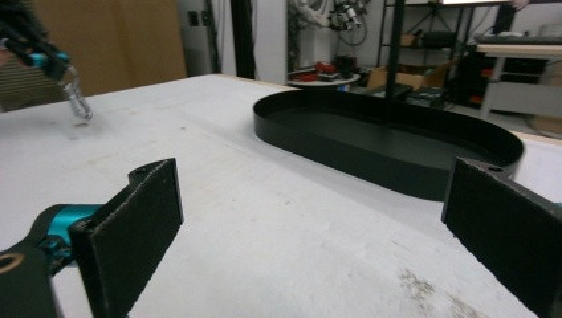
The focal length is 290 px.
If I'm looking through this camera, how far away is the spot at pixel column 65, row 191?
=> ~258 millimeters
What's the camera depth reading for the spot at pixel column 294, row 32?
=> ~3067 millimeters
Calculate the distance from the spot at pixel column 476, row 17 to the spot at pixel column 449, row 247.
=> ~3143 millimeters
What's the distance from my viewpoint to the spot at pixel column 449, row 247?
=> ~186 millimeters
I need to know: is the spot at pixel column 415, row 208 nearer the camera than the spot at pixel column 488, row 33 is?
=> yes
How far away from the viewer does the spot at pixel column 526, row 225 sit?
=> ~64 millimeters
